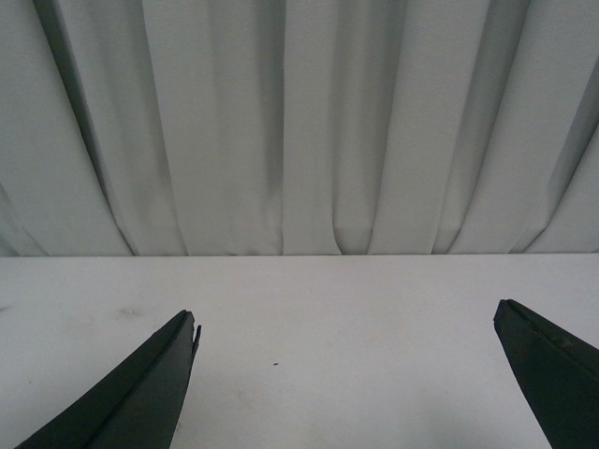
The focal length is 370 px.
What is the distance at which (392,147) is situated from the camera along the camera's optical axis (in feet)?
1.456

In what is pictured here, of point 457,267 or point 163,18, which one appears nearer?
point 163,18

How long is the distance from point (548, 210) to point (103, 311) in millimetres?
618

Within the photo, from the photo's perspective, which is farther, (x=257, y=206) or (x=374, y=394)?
(x=257, y=206)

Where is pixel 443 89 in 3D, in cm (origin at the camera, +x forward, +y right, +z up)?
(39.7, 15.4, 15.0)

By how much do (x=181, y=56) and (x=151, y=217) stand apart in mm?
232

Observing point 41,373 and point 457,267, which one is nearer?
point 41,373

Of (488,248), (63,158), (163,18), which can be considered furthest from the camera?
(488,248)

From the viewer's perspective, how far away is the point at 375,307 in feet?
1.586

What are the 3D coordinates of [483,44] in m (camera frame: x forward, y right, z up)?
(0.396, 0.197, 0.198)

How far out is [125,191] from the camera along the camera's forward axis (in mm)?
488

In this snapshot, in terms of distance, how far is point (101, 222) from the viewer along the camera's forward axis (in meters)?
0.525

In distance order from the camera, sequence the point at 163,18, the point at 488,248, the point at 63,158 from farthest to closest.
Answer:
the point at 488,248, the point at 63,158, the point at 163,18

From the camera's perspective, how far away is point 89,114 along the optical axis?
1.390 feet

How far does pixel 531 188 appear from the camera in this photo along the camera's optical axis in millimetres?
479

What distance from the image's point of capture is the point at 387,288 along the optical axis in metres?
0.514

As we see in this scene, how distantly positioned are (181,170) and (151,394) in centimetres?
42.2

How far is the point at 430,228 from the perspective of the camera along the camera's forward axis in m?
0.526

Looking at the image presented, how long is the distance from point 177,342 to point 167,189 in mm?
443

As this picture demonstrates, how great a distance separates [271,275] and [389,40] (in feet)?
1.095

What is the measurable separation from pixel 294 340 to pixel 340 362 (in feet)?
0.198

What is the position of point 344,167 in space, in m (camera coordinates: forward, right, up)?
(0.477, 0.058, 0.078)

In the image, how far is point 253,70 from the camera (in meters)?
0.403
